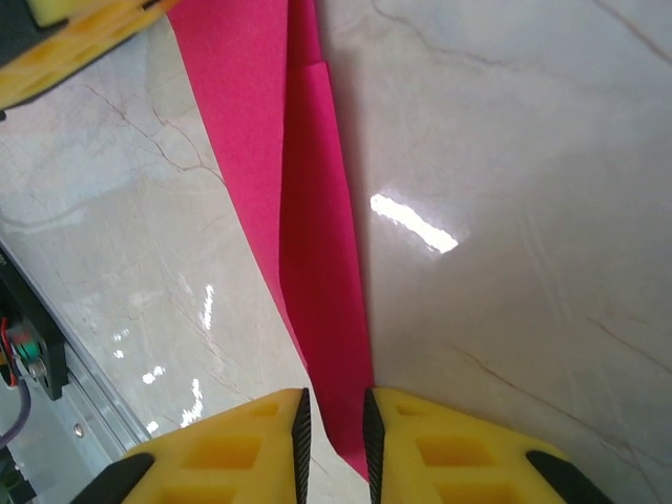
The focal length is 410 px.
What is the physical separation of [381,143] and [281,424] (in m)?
0.052

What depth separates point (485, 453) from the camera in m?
0.065

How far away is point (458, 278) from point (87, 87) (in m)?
0.135

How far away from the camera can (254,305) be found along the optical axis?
11.2 cm

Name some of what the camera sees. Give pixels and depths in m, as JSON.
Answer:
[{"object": "paper", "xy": [316, 210], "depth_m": 0.082}]

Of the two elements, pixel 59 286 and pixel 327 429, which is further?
pixel 59 286

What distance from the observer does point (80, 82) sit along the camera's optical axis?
0.452 ft

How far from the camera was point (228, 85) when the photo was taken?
0.087m

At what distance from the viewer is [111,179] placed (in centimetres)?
14.4

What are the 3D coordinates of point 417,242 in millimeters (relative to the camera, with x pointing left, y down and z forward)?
(-15, -2, 74)

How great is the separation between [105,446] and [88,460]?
2.54 inches

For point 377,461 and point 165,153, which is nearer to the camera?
point 377,461

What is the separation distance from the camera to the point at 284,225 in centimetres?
8.8

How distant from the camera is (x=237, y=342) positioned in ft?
0.404

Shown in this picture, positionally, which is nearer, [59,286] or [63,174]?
[63,174]

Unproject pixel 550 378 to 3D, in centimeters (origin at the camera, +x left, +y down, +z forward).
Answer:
(-3.5, 2.0, 6.5)

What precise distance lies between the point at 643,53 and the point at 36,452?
0.626 m

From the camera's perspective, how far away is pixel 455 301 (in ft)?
0.237
